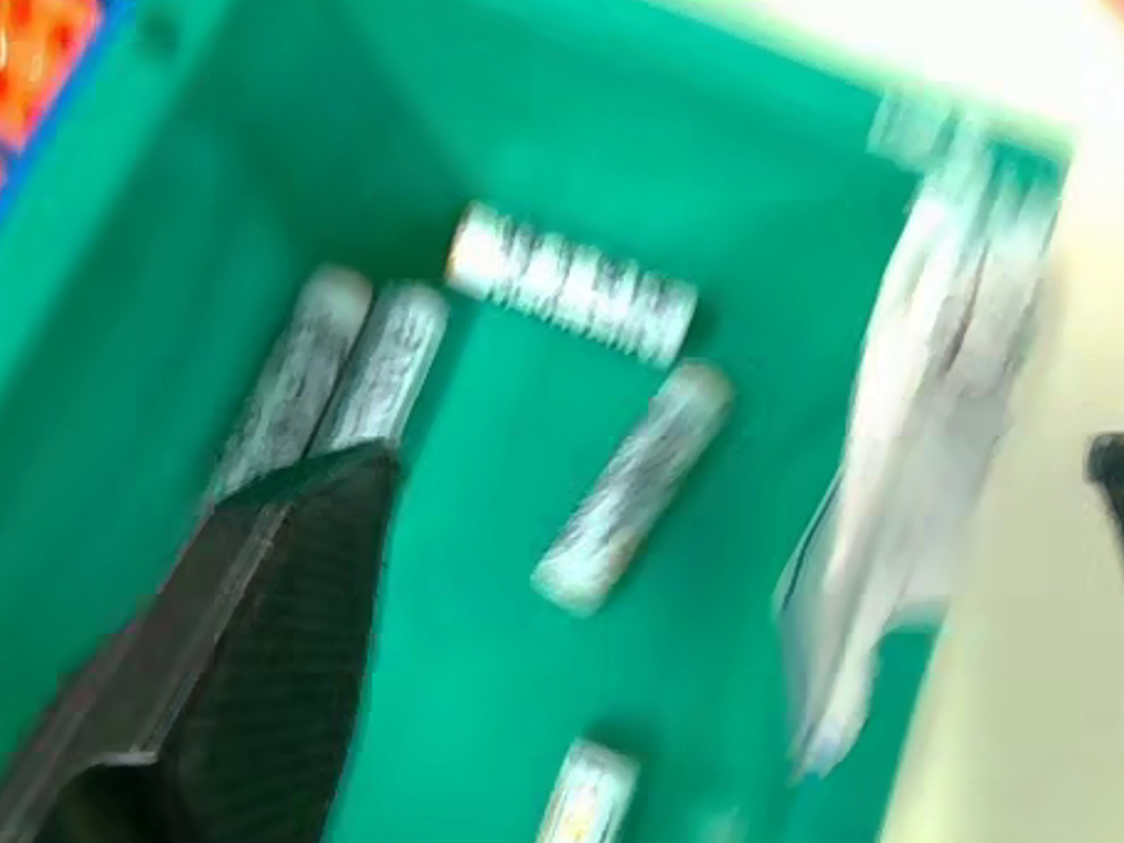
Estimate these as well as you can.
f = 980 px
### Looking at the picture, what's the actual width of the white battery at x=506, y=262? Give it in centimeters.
1.7 centimeters

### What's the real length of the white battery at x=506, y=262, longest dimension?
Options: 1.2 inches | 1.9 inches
1.9 inches

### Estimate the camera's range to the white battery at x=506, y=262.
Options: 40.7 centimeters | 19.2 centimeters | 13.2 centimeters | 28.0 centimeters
19.2 centimeters

